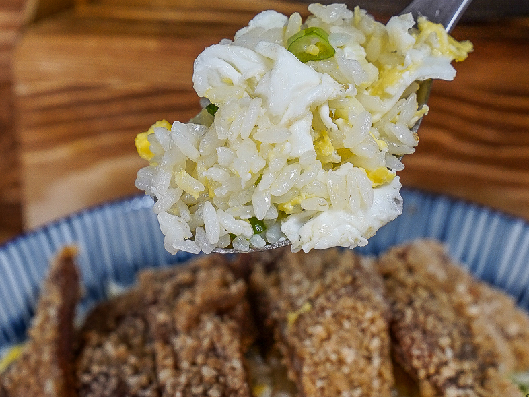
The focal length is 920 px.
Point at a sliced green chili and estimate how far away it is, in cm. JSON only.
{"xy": [310, 44], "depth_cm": 21.8}
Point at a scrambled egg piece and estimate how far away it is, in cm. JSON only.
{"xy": [444, 40], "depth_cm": 23.1}
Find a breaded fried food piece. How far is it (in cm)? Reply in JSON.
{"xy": [454, 333], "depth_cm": 25.9}
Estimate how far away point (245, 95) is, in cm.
21.4
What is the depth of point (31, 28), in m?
0.319
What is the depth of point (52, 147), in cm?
33.1
